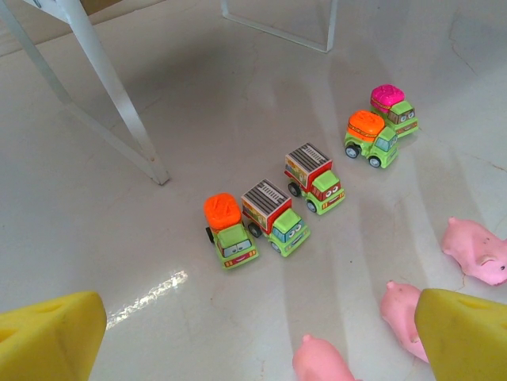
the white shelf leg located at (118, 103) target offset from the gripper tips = 10.0 cm left; 3.1 cm up; 16.0 cm forward
